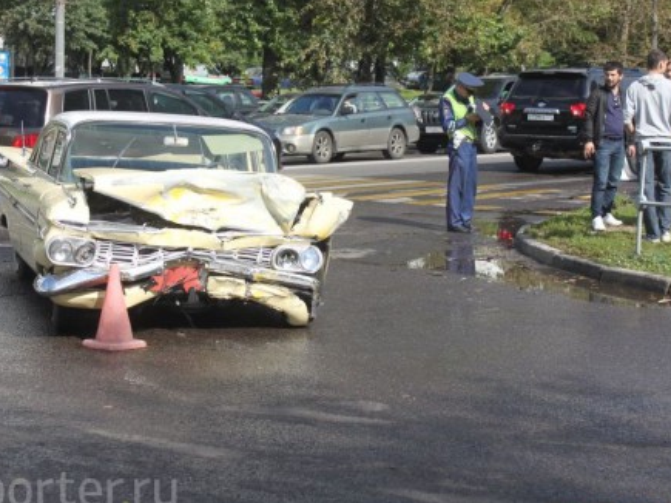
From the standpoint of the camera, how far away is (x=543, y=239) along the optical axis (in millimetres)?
14240

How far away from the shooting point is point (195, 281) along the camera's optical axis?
8.71m

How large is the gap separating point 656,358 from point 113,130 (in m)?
4.50

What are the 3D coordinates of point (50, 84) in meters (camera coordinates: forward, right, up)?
(16.21, -3.48, 2.04)

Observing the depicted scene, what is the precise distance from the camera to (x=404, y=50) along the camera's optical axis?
3875cm

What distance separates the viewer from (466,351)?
29.0ft

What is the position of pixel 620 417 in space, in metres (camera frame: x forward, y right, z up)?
(7.09, 1.52, -0.88)

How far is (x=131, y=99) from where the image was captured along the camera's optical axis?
16.2 meters

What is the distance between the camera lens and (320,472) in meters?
5.87

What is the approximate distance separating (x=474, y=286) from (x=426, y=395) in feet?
14.4

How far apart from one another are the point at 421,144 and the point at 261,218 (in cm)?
2452

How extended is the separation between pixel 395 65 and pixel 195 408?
37617 millimetres

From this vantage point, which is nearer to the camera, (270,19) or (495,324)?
(495,324)

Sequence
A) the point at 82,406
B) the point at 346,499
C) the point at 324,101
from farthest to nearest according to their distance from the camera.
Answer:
the point at 324,101 → the point at 82,406 → the point at 346,499

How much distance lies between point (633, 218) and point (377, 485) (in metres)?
10.5

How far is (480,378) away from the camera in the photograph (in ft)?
26.2

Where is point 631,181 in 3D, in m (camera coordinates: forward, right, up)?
(22.81, 5.05, 1.20)

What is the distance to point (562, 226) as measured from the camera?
15028 mm

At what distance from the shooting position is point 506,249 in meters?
14.4

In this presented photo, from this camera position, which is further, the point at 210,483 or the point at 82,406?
the point at 82,406

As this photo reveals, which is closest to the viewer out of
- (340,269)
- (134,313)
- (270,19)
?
(134,313)

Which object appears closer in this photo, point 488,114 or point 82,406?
point 82,406

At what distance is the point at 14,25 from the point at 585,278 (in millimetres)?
65729
